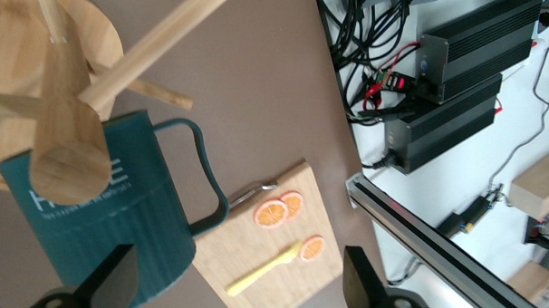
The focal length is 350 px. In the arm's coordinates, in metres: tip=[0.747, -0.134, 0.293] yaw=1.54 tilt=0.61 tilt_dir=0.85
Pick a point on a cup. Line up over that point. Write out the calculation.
Cup: at (96, 216)
Where the gripper would land: (128, 88)
Offset right in the picture ≈ -0.055 m
Offset up in the picture ≈ 0.016 m (measured parallel to the ground, though from here the point appears below the landing spot)
Picture right, in the arm's axes = (cos(yaw), sin(yaw)) = (cos(1.54), sin(1.54)) = (0.031, 1.000)
Picture up, in the arm's axes = (-sin(yaw), cos(yaw)) = (-1.000, 0.031)
Move = offset right × picture right + offset up × picture up = -0.055 × (0.031, 1.000) + 0.016 × (-1.000, 0.031) = (-0.018, -0.055) m
Target = tip + move = (0.747, -0.134) + (-0.018, -0.055) = (0.729, -0.189) m
Distance to move = √((-0.018)² + (-0.055)²) = 0.058 m
Already lined up (within 0.02 m)? 0.058 ≥ 0.02, so no
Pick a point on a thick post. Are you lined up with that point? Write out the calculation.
Thick post: at (68, 126)
Where the gripper would land: (128, 88)
Offset right in the picture ≈ -0.053 m
Offset up in the picture ≈ 0.076 m (measured parallel to the ground, though from here the point appears below the landing spot)
Picture right, in the arm's axes = (cos(yaw), sin(yaw)) = (cos(1.54), sin(1.54)) = (0.031, 1.000)
Picture up, in the arm's axes = (-sin(yaw), cos(yaw)) = (-1.000, 0.031)
Move = offset right × picture right + offset up × picture up = -0.053 × (0.031, 1.000) + 0.076 × (-1.000, 0.031) = (-0.078, -0.051) m
Target = tip + move = (0.747, -0.134) + (-0.078, -0.051) = (0.669, -0.185) m
Distance to move = √((-0.078)² + (-0.051)²) = 0.093 m
Lined up (within 0.02 m)? 0.093 ≥ 0.02, so no
